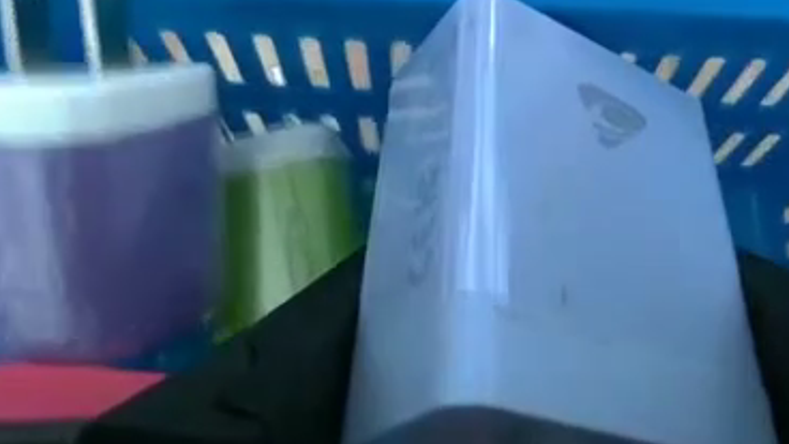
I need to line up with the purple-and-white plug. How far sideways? left: 6.0 centimeters
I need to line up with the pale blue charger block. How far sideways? left: 0.4 centimeters
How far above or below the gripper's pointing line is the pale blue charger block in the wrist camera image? up: 1.9 centimeters
